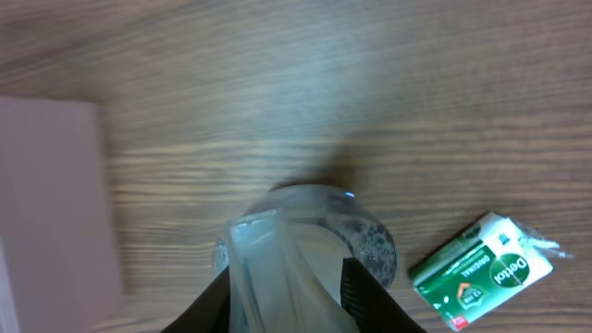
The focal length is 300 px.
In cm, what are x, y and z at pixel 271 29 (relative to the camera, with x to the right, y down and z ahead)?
(-1.7, -10.8, 23.7)

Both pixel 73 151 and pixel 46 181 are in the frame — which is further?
pixel 73 151

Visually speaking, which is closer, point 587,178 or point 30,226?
point 30,226

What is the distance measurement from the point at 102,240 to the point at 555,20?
397mm

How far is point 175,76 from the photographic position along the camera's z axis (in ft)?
0.823

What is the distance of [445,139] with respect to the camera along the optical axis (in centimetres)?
23.8

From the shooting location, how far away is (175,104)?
0.836ft

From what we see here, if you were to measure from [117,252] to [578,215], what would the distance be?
39.4cm

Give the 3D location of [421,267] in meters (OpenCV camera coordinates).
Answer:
(0.107, 0.086, 0.250)

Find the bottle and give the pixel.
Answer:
[310,235]

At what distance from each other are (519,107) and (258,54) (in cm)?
20.7

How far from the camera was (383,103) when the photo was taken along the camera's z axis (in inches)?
9.39

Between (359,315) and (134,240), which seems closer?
(359,315)

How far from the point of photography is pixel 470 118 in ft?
0.766

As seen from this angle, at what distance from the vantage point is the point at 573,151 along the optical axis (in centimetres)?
23.0

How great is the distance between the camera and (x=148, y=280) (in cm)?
28.5

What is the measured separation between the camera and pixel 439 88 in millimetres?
232

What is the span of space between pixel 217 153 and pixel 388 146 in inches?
5.64
